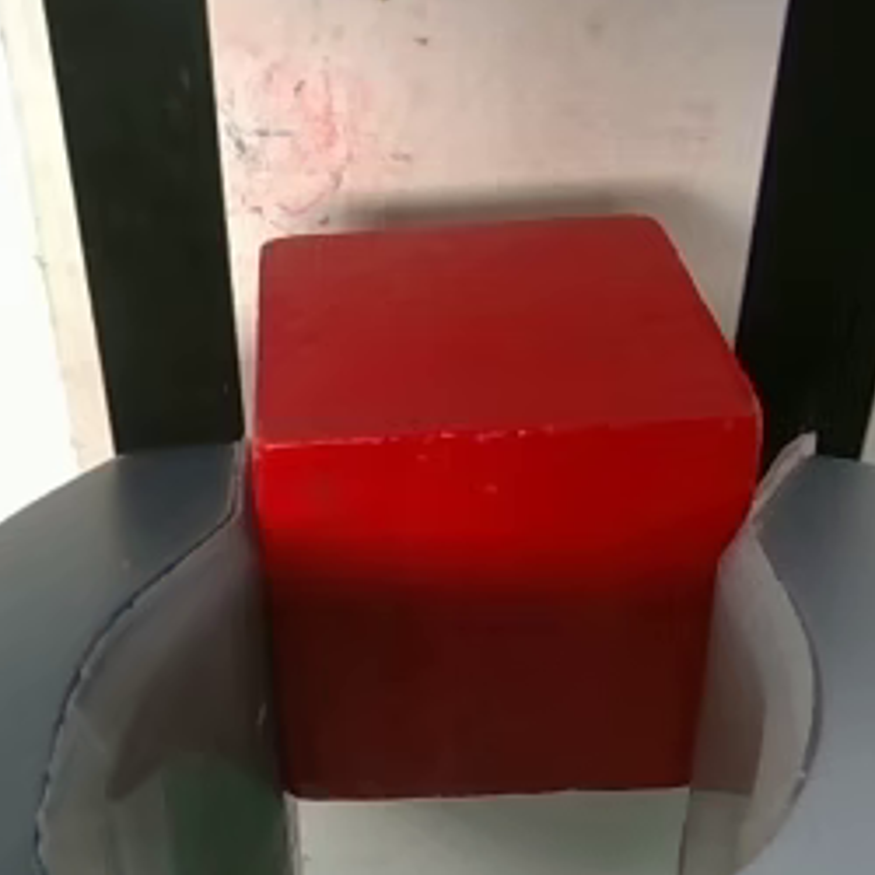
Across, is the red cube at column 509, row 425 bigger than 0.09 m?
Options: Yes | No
No

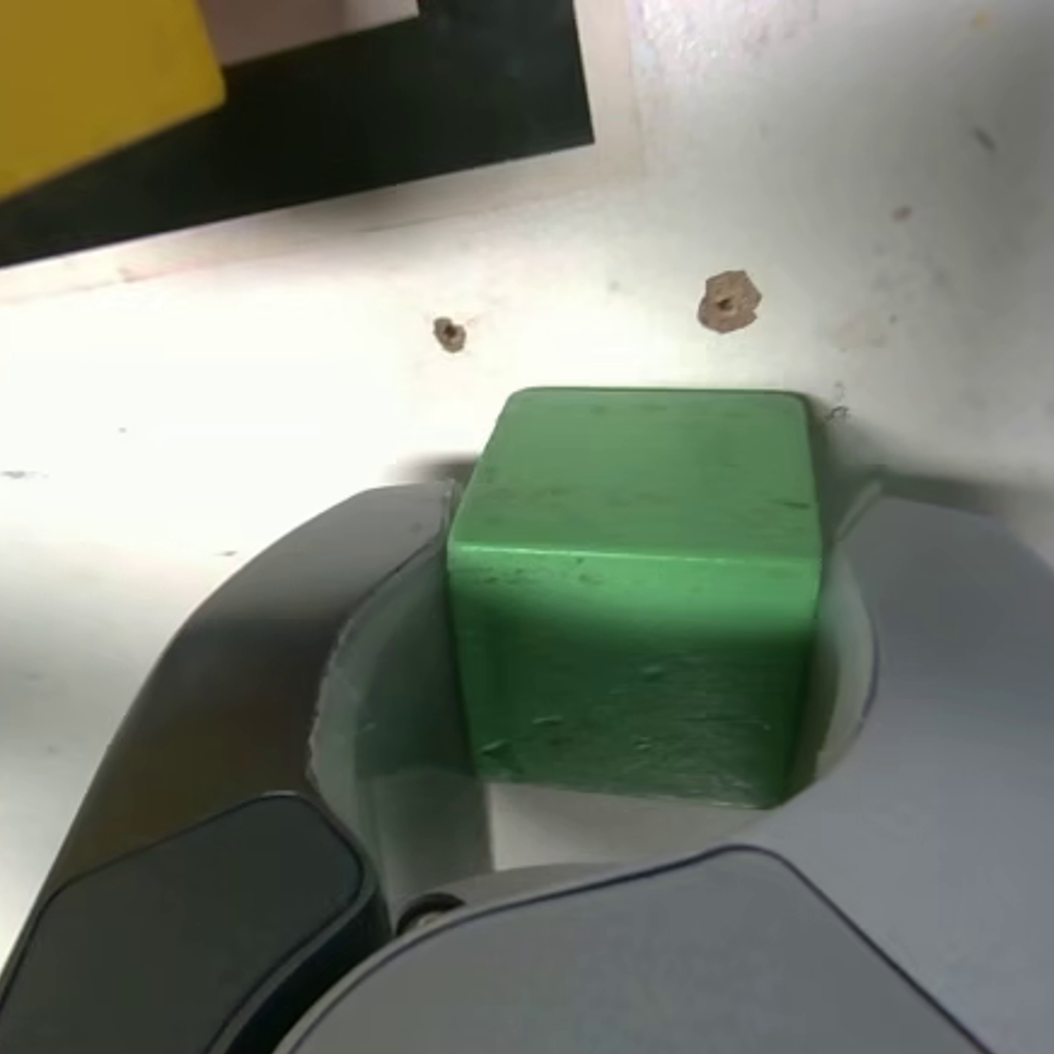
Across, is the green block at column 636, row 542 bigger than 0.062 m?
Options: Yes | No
No

